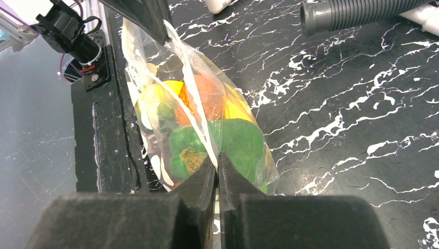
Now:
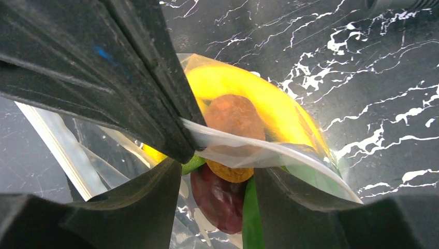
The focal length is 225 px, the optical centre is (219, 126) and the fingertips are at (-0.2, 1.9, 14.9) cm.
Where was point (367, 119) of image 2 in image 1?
[327, 109]
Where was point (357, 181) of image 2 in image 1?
[330, 159]
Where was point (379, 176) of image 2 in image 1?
[347, 152]
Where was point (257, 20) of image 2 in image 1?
[238, 56]
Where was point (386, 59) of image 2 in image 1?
[332, 68]
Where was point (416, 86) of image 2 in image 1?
[359, 82]
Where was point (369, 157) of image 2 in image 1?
[335, 138]
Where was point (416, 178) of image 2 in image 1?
[379, 149]
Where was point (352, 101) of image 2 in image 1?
[313, 98]
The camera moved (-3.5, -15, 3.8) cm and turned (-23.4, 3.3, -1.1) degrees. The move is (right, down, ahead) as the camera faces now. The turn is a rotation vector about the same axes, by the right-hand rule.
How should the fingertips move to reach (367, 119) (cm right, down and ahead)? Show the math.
In image 1: (327, 109)
Lens distortion: small
Without the rotation = (327, 109) rotated by (23.4, -3.3, 1.1) degrees = (325, 12)
Parallax in y = 12 − 119 = -107 px
Pixels from centre = 12 − 126 = -114 px
Depth = (focal length × move down − pixels from centre × move ahead) ÷ parallax = (225 × (-15) − (-114) × 3.8) ÷ (-107) = (-3375 − (-433.2)) ÷ (-107) = -2941.8 ÷ (-107) = 27.5 cm
Right of the camera ≈ 18.2 cm
Down from the camera ≈ -0.9 cm
Offset = (right, down, depth) − fingertips = (18.2, -0.9, 27.5) − (-0.2, 1.9, 14.9) = (18.4, -2.8, 12.6) cm
Between the fingers? no
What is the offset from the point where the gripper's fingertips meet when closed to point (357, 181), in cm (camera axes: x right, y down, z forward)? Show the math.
In image 1: (330, 159)
Lens distortion: small
Without the rotation = (330, 159) rotated by (23.4, -3.3, 1.1) degrees = (317, 68)
Parallax in y = 68 − 181 = -113 px
Pixels from centre = 68 − 126 = -58 px
Depth = (focal length × move down − pixels from centre × move ahead) ÷ parallax = (225 × (-15) − (-58) × 3.8) ÷ (-113) = (-3375 − (-220.4)) ÷ (-113) = -3154.6 ÷ (-113) = 27.9 cm
Right of the camera ≈ 17.3 cm
Down from the camera ≈ 6.8 cm
Offset = (right, down, depth) − fingertips = (17.3, 6.8, 27.9) − (-0.2, 1.9, 14.9) = (17.5, 4.9, 13.0) cm
Between the fingers? no
